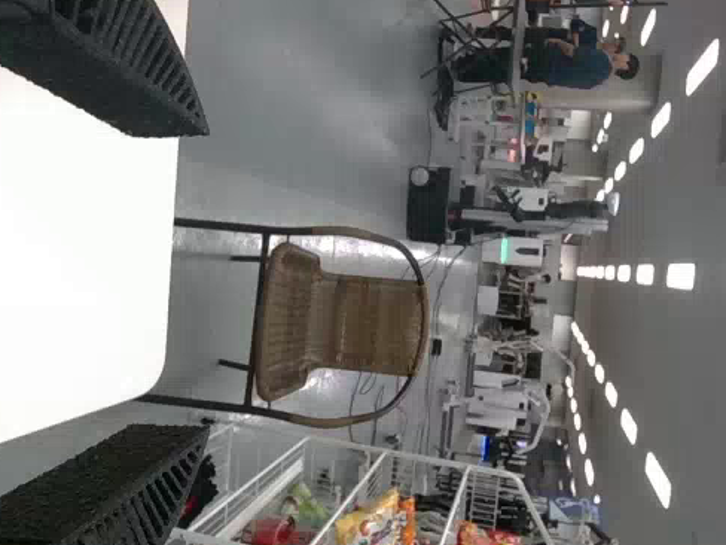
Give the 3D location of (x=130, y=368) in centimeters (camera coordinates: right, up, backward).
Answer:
(-23.1, -9.6, -60.4)

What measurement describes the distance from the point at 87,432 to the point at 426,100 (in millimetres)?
4001

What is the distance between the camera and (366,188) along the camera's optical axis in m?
3.577

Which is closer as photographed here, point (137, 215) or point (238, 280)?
point (137, 215)

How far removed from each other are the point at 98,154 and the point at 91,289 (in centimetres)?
12.2

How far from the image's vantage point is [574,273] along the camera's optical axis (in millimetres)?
8710

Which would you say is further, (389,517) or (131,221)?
(389,517)

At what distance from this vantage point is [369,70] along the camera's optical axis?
3.449m

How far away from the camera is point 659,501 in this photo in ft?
20.335

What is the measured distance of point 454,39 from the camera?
540.3cm

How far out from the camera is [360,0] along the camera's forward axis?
3.185 metres

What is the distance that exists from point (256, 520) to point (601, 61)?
4.989 metres

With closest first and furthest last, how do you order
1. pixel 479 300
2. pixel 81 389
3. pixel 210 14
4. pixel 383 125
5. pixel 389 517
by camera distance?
pixel 81 389
pixel 389 517
pixel 210 14
pixel 383 125
pixel 479 300

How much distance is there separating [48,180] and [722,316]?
549.0 cm

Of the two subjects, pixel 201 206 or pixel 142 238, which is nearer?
pixel 142 238

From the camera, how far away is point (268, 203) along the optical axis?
239.0cm

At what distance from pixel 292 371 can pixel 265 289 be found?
0.308m

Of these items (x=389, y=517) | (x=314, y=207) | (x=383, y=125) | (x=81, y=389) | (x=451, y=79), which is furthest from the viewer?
(x=451, y=79)

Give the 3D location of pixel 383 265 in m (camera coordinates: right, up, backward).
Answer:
(0.145, 0.046, -4.061)

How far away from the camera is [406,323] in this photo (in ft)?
6.342

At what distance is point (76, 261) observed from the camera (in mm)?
530

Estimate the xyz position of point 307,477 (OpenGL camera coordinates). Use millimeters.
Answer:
(-288, -1079, -3103)

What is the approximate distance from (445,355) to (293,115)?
16.539ft
